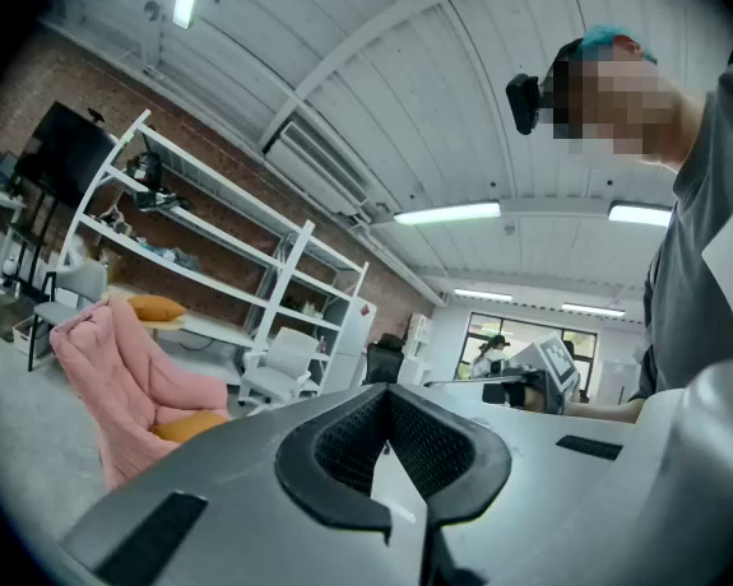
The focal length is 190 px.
(1) Which one is deeper in the image, the surface at (x=320, y=172) or the surface at (x=491, y=238)?
Solution: the surface at (x=491, y=238)
(2) How much distance separates the camera from the surface at (x=242, y=222)? Answer in meters.
Solution: 2.09 metres
(3) Could you estimate how far the surface at (x=486, y=222) is from the camera? Answer in meters.
Solution: 2.20 metres
(4) Now find how far the surface at (x=242, y=222) is from the surface at (x=550, y=223). Answer in meters.
Solution: 3.73 metres
(5) Compute the depth of the surface at (x=260, y=177) in camera coordinates. Answer in meters.
Solution: 2.14 metres
(6) Could you tell me how far apart the surface at (x=281, y=296) and the surface at (x=260, y=177) really are? Answer in meters.
Solution: 1.62 metres
